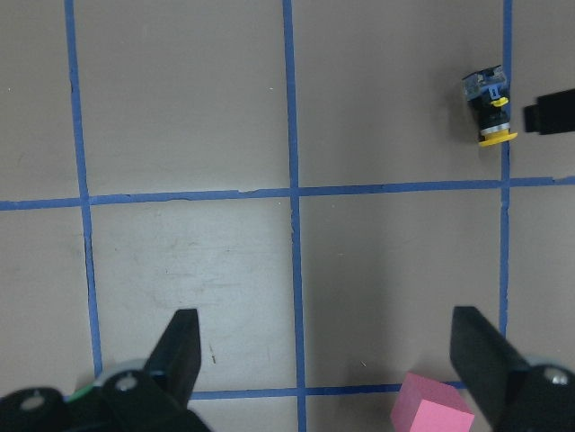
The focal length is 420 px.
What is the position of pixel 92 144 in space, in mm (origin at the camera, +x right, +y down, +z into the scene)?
(-225, -78, 468)

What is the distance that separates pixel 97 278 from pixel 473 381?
1.489 feet

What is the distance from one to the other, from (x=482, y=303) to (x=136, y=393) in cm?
47.0

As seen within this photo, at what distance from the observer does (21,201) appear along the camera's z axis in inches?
18.63

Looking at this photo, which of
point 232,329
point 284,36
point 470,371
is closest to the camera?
point 470,371

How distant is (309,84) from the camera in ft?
1.52

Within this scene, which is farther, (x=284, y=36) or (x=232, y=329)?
(x=232, y=329)

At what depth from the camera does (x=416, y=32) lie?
458 millimetres

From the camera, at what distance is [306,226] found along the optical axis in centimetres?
47.7

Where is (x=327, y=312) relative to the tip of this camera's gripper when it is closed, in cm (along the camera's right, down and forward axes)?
(2.6, 7.5, 32.8)

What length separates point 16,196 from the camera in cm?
47.2

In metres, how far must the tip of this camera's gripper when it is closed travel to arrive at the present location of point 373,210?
0.33

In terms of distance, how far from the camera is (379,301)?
0.49 metres

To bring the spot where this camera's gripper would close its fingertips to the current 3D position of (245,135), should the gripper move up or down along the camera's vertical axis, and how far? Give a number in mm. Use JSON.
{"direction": "up", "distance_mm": 127}

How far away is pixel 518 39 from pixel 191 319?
0.48 metres

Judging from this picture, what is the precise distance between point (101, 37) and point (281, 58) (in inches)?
7.76

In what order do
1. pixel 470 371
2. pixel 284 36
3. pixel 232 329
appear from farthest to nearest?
pixel 232 329
pixel 284 36
pixel 470 371

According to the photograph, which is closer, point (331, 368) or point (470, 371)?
point (470, 371)

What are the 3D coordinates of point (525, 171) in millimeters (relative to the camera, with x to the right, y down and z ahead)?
(260, -49, 473)

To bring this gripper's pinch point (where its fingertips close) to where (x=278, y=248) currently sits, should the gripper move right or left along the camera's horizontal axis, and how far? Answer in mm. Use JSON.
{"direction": "left", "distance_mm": 30}

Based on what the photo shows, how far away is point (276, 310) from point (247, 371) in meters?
0.08

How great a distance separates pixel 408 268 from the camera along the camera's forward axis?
1.582 ft

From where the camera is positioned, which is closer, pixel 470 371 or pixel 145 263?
pixel 470 371

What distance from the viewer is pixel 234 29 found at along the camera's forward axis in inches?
17.98

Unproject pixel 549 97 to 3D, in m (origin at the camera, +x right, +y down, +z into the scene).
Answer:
(0.201, -0.092, 0.331)

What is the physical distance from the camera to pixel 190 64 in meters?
0.46

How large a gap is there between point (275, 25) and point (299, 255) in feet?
0.83
